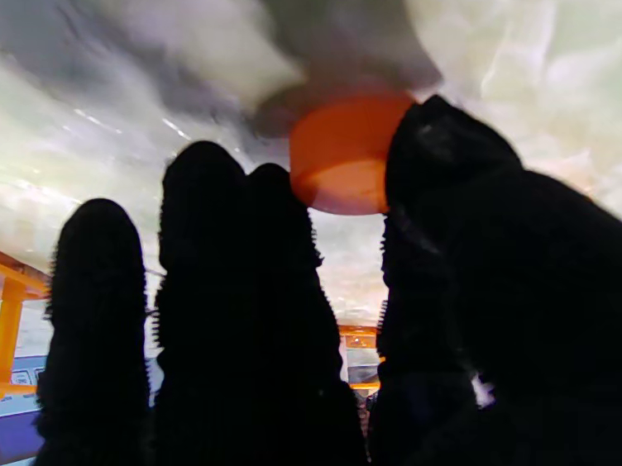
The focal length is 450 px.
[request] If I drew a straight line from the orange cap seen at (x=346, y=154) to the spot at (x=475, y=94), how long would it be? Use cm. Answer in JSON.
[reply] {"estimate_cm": 3.0}
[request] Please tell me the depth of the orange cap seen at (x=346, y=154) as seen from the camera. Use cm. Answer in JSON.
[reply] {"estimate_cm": 9.5}
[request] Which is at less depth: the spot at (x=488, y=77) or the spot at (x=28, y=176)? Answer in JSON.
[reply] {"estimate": "spot at (x=488, y=77)"}
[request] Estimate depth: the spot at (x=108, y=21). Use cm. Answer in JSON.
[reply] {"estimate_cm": 7.4}
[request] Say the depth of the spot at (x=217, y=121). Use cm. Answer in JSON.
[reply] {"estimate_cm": 10.2}
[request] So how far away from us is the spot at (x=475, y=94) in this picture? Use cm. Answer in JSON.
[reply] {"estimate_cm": 9.6}
